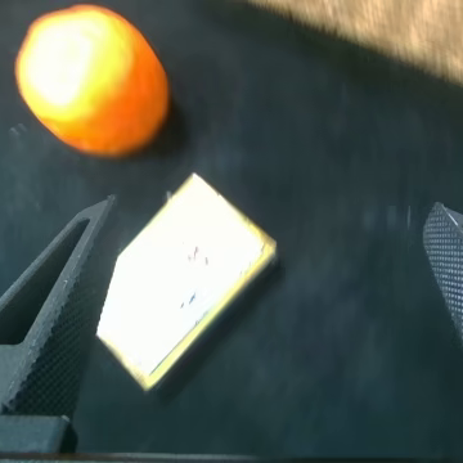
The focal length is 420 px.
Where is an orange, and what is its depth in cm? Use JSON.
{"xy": [91, 77], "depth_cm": 19.7}
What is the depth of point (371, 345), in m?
0.214
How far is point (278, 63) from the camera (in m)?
0.255
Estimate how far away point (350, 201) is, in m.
0.231
